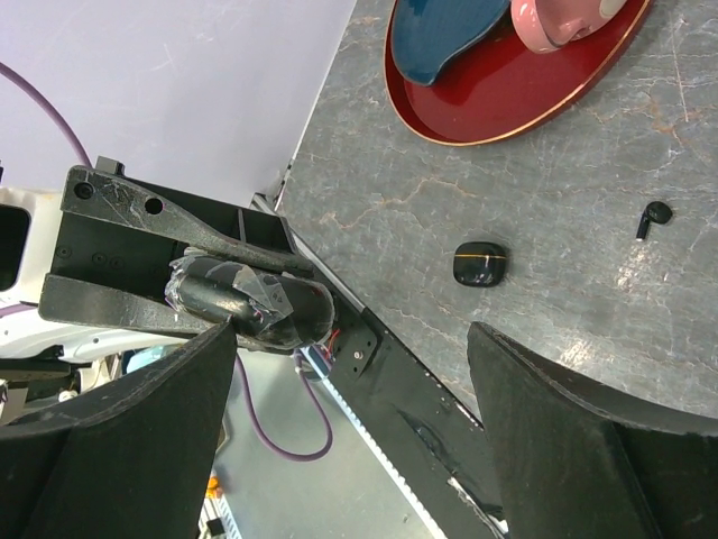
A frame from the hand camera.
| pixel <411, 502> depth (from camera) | 472 mm |
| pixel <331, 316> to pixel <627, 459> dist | 107 mm |
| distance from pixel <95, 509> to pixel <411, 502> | 467 mm |
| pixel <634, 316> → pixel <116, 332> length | 493 mm |
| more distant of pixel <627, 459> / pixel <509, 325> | Pixel <509, 325> |
